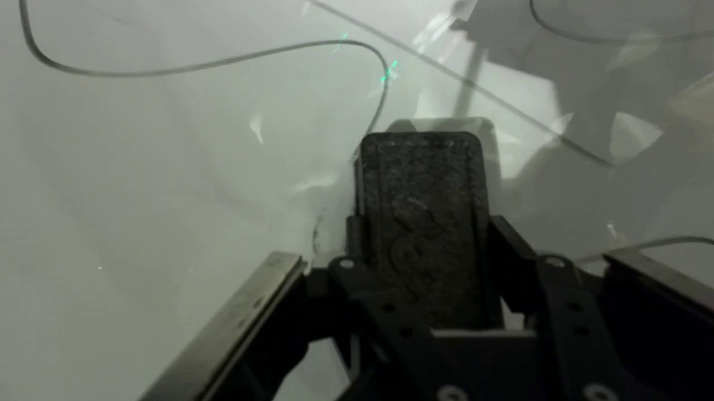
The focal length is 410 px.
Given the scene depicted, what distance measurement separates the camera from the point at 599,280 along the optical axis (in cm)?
12.3

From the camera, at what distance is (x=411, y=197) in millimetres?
168

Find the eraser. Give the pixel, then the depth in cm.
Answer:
[423, 216], 16.4 cm

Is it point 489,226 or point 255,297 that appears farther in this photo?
point 489,226

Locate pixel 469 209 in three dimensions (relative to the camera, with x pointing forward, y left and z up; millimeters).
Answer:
(167, -46, -3)

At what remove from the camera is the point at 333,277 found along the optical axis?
11.7cm

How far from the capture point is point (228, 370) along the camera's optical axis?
0.082 meters

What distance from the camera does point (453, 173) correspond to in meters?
0.173

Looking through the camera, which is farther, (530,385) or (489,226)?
(489,226)

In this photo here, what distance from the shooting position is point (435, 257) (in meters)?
0.155

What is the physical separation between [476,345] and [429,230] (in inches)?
2.85

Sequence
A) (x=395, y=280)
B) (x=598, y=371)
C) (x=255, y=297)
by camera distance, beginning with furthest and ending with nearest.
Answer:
(x=395, y=280) → (x=255, y=297) → (x=598, y=371)

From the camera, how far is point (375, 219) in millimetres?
162

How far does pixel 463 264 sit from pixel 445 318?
2.2cm

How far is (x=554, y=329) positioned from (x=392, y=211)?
85 millimetres

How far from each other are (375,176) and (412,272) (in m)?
0.043

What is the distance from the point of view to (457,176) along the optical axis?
0.173 m

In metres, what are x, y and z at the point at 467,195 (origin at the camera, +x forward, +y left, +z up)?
(0.169, -0.046, 0.002)
